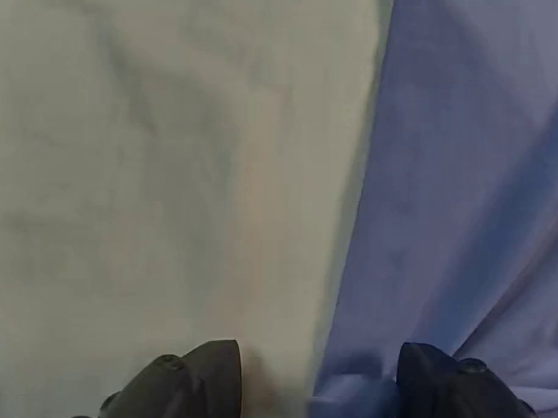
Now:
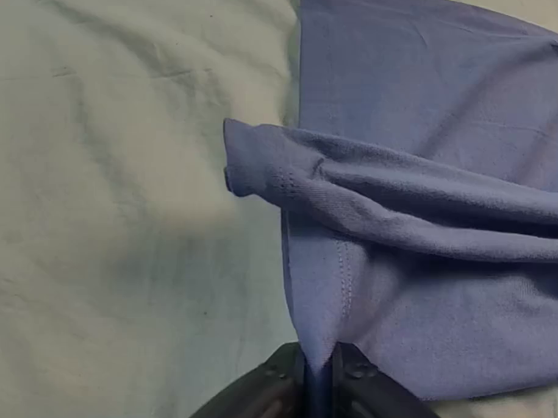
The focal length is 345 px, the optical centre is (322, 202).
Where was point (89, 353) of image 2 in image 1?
[200, 52]
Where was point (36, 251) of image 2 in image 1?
out of view
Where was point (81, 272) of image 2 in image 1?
out of view
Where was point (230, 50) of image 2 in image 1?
out of view
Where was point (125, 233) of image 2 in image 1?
out of view
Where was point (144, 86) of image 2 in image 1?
out of view
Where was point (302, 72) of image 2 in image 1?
out of view
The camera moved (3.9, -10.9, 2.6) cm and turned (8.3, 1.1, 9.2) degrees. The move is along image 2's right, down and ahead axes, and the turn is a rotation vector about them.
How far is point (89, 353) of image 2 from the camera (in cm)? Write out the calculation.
Match in image 1: (200, 52)
Lens distortion: too large to triangulate
Depth by eye ≈ 12.8 cm
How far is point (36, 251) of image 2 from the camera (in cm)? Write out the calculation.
Match in image 1: out of view, so can't triangulate
Depth by eye ≈ 14.4 cm
